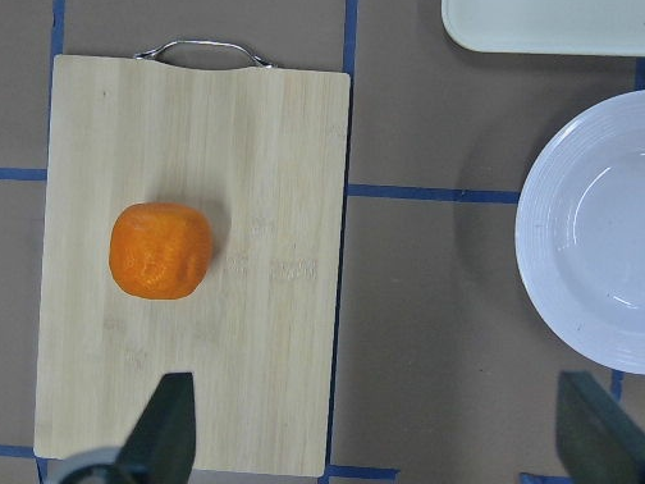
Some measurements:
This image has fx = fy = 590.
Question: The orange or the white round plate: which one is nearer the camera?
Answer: The nearer one is the orange.

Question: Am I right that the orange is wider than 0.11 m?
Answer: No

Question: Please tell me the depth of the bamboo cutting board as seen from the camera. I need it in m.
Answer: Roughly 0.488 m.

